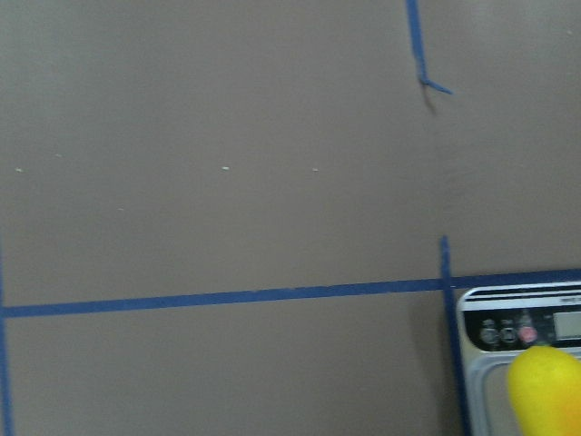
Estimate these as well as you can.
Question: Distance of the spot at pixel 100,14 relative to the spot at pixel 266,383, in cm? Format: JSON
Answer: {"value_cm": 37.9}

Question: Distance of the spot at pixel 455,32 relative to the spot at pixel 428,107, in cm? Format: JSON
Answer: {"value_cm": 7.3}

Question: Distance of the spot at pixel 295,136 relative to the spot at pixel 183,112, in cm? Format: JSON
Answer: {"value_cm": 10.7}

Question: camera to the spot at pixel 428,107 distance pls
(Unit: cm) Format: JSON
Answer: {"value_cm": 37.6}

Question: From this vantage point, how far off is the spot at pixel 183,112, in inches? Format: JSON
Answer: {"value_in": 15.4}

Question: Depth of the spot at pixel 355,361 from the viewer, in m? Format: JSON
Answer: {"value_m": 0.366}

